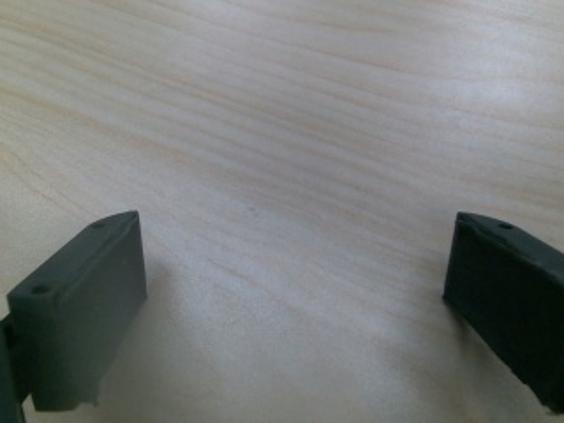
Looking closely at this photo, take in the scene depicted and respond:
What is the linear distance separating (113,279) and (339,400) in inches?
2.32

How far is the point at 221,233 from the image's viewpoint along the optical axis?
10.9 centimetres

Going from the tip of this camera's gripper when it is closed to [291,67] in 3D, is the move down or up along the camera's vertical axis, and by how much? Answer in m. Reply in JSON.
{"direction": "up", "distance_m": 0.059}

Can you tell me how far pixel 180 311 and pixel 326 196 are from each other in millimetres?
53

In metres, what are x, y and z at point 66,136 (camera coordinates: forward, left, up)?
(0.123, 0.072, 0.025)

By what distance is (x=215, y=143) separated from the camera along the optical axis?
124 millimetres

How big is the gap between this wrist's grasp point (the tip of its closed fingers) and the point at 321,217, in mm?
10

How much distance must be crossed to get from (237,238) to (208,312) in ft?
0.072

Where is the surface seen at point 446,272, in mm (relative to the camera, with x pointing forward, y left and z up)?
(103, -43, -16)

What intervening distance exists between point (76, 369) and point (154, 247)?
5.0 centimetres

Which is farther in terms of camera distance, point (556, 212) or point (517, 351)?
point (556, 212)

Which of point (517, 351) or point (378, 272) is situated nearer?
point (517, 351)

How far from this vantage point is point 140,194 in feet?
0.373

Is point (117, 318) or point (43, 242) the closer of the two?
point (117, 318)

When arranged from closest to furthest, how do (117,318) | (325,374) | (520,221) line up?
(117,318)
(325,374)
(520,221)

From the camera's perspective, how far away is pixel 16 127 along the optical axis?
4.85 inches

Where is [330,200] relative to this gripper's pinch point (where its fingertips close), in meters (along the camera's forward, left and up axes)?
(0.003, -0.012, 0.010)

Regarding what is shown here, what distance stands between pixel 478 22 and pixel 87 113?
0.156 metres

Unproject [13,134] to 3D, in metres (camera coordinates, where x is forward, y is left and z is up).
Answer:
(0.122, 0.090, 0.026)

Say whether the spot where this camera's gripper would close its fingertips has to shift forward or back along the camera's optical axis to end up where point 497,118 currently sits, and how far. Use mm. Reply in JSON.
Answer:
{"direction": "forward", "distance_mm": 22}

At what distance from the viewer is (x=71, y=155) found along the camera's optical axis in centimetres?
11.9

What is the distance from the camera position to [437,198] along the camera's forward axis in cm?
11.8

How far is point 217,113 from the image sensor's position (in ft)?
0.427

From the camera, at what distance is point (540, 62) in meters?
0.149

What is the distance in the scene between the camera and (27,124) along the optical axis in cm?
12.4

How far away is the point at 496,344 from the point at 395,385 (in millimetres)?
26

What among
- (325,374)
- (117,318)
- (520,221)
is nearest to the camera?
(117,318)
